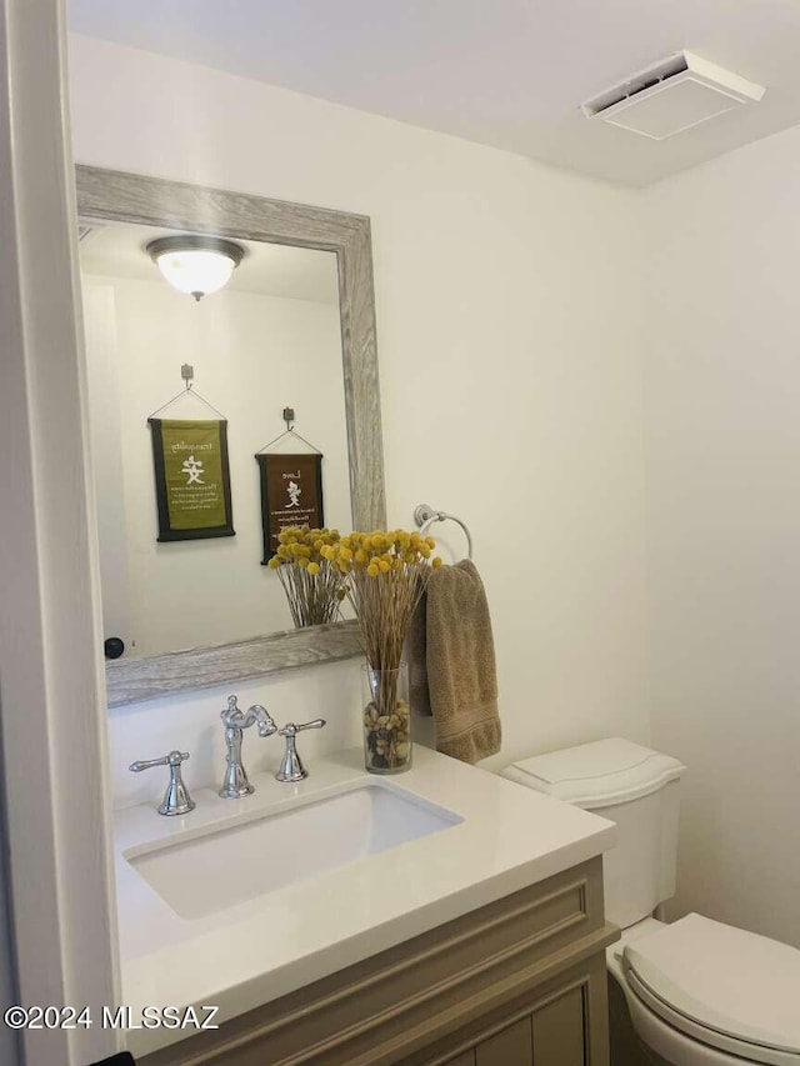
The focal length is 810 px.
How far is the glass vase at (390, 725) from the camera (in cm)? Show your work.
Edges: (385, 670), (388, 774)
True size: about 20.7 cm
Size in the image = sqrt((388 - 385)^2 + (774 - 670)^2) = 104 px
Depth = focal length * true size / size in the image = 810 * 20.7 / 104 = 161.2 cm
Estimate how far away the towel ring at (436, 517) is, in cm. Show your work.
Edges: (413, 512), (473, 546)
True size: about 15.8 cm
Size in the image = sqrt((473 - 413)^2 + (546 - 512)^2) = 69 px
Depth = focal length * true size / size in the image = 810 * 15.8 / 69 = 185.5 cm
